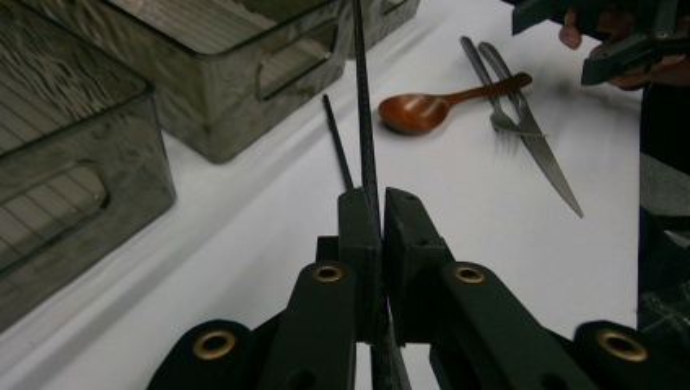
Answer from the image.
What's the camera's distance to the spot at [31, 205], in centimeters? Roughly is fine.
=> 18
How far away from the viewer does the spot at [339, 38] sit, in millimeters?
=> 267
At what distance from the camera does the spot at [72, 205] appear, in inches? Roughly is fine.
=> 7
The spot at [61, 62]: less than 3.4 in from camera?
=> no
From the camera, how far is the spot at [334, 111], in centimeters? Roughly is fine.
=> 28
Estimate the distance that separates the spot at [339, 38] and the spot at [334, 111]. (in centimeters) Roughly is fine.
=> 5
